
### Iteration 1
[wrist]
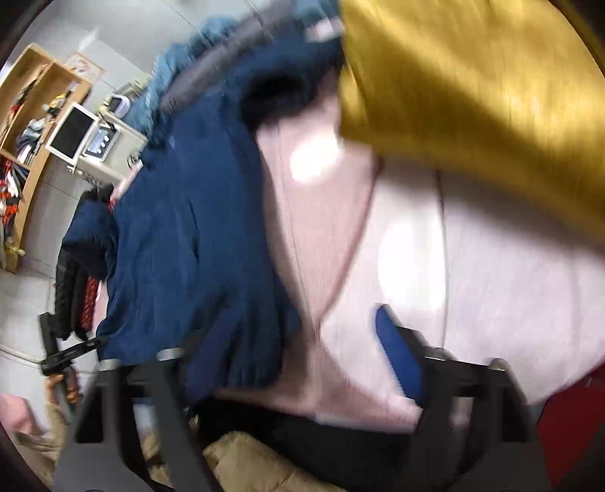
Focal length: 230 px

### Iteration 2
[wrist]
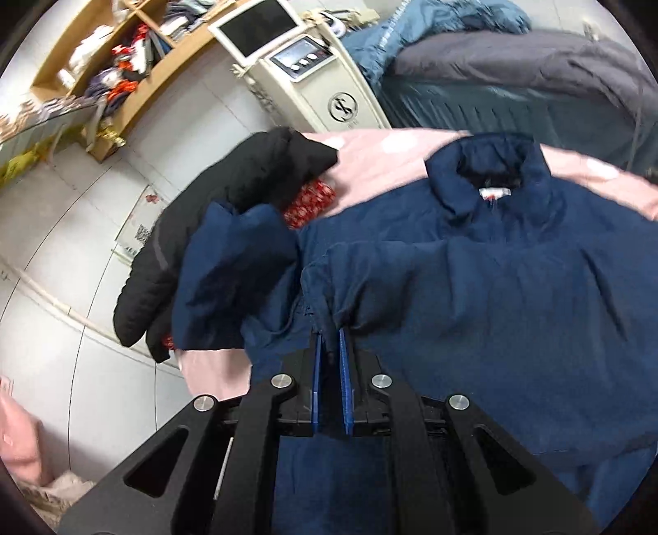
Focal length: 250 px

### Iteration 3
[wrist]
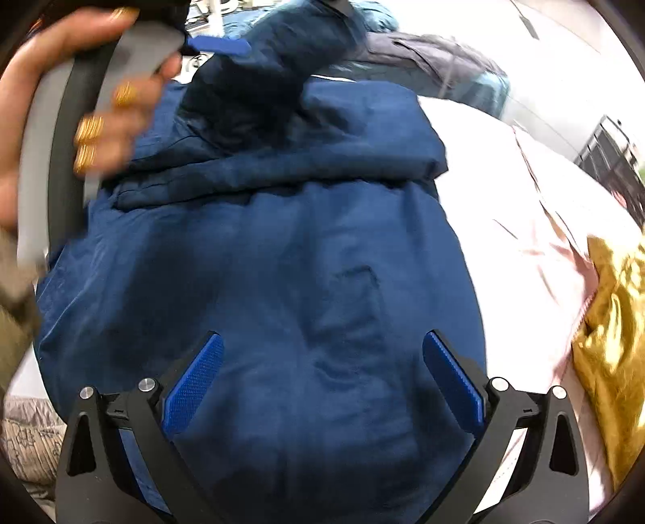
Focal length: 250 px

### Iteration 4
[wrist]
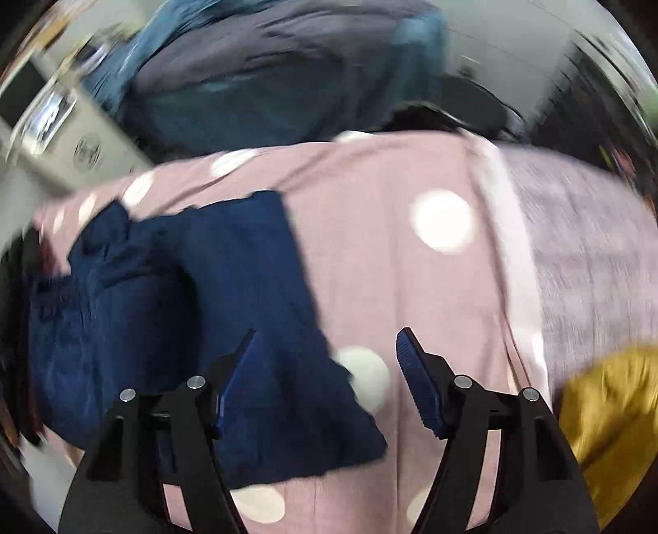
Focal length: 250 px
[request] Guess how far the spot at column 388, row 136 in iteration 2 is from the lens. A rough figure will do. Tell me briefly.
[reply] About 50 centimetres from the camera.
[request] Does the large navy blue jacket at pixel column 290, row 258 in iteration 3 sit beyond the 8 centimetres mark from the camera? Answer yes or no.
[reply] Yes.
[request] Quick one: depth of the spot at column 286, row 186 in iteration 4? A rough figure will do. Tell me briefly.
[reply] Its depth is about 30 centimetres.
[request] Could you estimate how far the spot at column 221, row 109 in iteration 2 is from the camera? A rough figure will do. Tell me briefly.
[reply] Maybe 133 centimetres.
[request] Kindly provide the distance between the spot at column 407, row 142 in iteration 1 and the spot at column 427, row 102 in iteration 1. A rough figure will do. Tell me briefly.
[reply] About 3 centimetres apart.
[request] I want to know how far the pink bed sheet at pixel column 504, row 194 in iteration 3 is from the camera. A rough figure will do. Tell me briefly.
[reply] I'd say 27 centimetres.
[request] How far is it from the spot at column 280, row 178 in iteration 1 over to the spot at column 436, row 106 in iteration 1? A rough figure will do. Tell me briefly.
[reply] They're about 20 centimetres apart.
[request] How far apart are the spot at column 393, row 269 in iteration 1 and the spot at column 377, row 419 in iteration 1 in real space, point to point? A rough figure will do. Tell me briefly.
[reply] They're about 12 centimetres apart.
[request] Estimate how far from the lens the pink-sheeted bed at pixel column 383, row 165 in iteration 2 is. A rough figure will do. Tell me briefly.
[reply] I'd say 45 centimetres.
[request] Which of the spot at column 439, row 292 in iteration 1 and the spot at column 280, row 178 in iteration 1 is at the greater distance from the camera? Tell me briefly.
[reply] the spot at column 280, row 178 in iteration 1
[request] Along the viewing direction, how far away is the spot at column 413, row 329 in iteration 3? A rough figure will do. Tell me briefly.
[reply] The depth is 14 centimetres.
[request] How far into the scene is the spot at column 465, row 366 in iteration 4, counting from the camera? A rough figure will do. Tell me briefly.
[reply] The depth is 20 centimetres.
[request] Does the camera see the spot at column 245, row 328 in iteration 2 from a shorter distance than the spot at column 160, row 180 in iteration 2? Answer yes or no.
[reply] Yes.
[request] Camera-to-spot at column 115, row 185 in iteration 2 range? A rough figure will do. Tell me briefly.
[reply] Maybe 101 centimetres.
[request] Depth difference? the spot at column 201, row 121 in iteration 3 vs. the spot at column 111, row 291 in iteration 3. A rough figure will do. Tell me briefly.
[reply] That's about 4 centimetres.
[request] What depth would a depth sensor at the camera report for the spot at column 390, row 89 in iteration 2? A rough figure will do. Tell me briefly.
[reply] 115 centimetres.
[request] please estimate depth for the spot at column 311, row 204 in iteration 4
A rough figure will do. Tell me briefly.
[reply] It's about 29 centimetres away.
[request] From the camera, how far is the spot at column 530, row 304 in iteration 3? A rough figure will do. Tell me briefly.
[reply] Looks like 18 centimetres.
